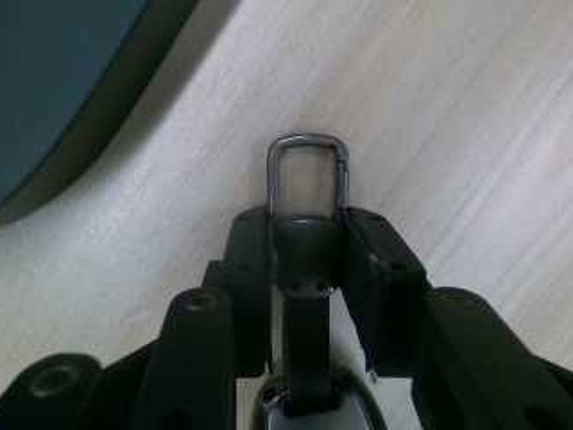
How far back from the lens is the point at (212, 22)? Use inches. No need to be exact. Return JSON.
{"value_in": 4}
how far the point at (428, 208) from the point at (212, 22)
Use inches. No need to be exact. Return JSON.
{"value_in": 3}
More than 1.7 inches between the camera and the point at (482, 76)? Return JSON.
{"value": true}
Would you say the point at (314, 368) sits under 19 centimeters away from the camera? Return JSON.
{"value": true}
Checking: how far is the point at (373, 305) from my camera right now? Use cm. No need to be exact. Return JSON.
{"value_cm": 8}
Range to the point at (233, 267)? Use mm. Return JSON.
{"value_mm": 71}
